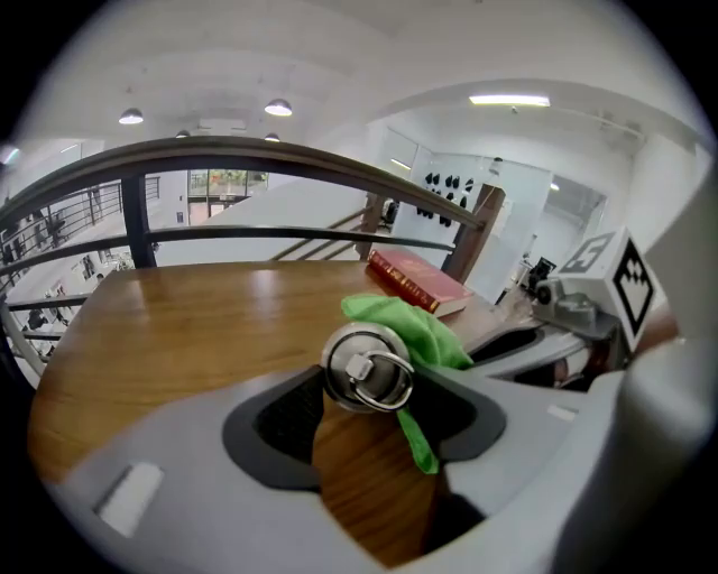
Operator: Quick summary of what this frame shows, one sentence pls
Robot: A gripper holds a round metallic object with a ring on top over a wooden table, with a green cloth and a red book nearby and a bright white indoor space behind a railing.
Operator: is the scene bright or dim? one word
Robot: Bright
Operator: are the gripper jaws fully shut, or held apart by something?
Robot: held apart, gripping an object
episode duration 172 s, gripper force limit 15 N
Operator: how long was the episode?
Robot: The episode lasted 172 s.
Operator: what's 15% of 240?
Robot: 36
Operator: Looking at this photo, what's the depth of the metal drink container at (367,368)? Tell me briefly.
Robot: Around 0.08 metres.
